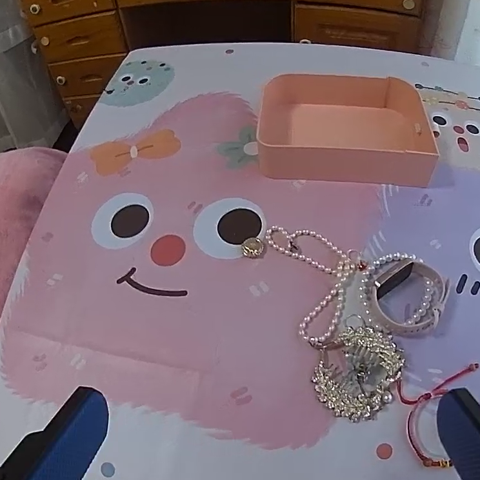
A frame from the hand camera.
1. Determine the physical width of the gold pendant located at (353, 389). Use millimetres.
~61 millimetres
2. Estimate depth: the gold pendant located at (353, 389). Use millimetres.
~295 millimetres
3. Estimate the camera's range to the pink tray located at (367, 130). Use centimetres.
~43.2 centimetres
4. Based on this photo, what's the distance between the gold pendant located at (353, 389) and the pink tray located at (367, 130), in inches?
~11.5 inches
